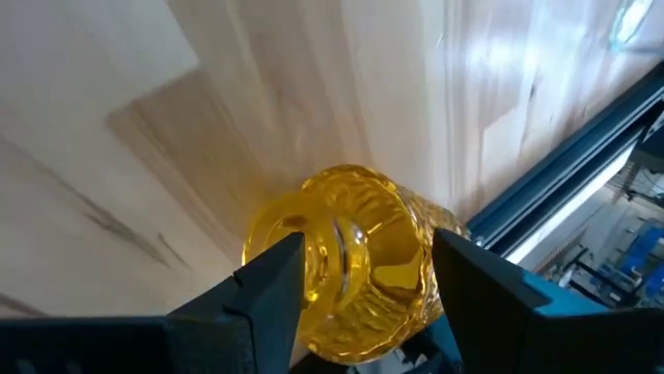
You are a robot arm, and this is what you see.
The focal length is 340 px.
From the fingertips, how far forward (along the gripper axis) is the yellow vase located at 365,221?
1.1 cm
